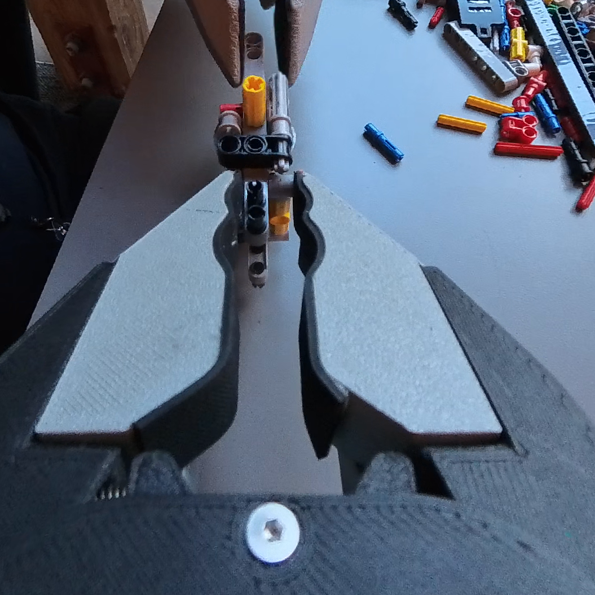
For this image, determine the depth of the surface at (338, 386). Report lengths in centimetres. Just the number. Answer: 7.4
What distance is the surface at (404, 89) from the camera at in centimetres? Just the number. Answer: 23.0
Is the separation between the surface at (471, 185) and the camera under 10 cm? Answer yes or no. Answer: No.
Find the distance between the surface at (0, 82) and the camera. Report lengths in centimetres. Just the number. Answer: 38.8
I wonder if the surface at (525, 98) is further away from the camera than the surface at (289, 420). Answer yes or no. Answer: Yes.
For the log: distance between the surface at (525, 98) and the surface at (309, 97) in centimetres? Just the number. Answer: 11.1
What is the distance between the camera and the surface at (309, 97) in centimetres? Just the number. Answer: 22.4
